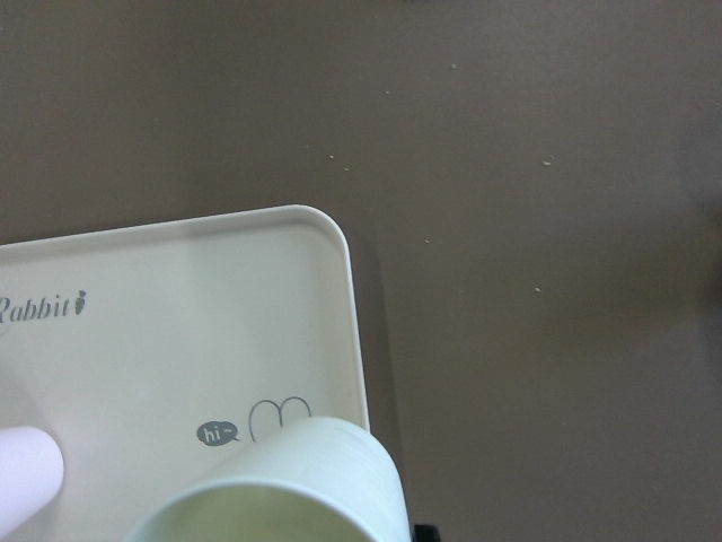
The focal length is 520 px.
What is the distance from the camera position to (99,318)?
0.361 meters

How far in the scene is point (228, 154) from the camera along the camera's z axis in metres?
0.352

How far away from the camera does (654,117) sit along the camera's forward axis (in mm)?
311

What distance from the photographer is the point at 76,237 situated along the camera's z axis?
0.359 m

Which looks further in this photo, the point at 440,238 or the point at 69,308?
the point at 69,308

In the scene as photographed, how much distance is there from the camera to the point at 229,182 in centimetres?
35.1

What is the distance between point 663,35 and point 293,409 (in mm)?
323

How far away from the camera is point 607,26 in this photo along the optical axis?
1.038 feet

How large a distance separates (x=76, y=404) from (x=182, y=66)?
9.67 inches

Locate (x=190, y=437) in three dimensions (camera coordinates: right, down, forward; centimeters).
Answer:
(-11.5, 11.2, 34.8)

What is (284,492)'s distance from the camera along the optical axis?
0.189m

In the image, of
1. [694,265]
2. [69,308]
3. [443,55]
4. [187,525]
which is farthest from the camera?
[69,308]

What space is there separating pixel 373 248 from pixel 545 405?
0.465 ft

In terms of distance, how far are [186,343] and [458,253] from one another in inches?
7.46

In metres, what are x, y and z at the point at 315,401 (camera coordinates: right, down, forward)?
(-0.030, 0.085, 0.336)

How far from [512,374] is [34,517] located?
34.4 centimetres

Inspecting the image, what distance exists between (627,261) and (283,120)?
0.765ft

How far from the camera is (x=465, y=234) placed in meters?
0.326

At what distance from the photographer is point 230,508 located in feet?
0.587

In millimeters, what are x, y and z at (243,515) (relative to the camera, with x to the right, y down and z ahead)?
(-42, 86, 182)

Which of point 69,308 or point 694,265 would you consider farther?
point 69,308

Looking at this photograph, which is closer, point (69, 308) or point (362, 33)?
point (362, 33)

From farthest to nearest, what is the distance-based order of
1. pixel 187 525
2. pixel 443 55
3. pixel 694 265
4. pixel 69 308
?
pixel 69 308
pixel 443 55
pixel 694 265
pixel 187 525
